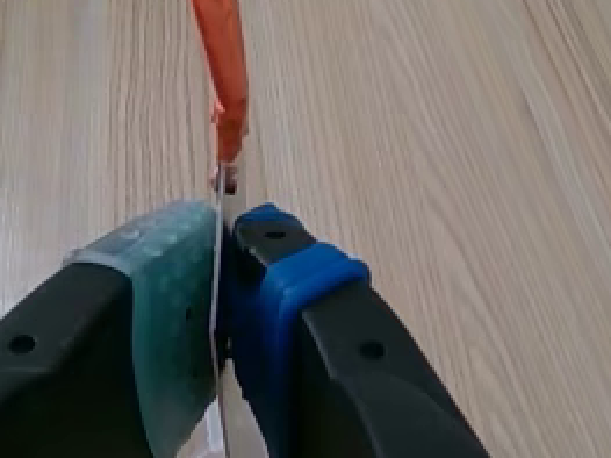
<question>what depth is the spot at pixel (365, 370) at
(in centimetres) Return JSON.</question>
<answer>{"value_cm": 8.6}</answer>
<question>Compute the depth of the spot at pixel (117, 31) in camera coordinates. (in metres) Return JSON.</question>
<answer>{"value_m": 0.558}</answer>
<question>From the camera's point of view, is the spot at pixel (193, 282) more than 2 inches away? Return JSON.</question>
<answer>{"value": true}</answer>
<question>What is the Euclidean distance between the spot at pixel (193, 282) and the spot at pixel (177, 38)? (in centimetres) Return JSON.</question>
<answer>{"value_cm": 44.9}</answer>
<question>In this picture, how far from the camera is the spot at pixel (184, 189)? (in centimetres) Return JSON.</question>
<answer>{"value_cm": 47.2}</answer>
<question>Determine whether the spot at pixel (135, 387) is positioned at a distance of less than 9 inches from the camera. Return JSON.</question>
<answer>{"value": true}</answer>
